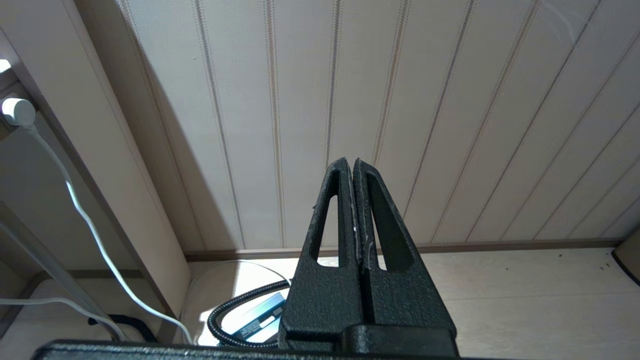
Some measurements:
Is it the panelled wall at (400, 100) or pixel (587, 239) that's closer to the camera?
the panelled wall at (400, 100)
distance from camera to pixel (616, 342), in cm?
73.2 cm
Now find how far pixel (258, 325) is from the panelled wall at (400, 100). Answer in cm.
66.8 cm
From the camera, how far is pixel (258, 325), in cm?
85.5 cm
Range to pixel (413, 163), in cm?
77.2 cm
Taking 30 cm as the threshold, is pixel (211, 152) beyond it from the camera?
yes
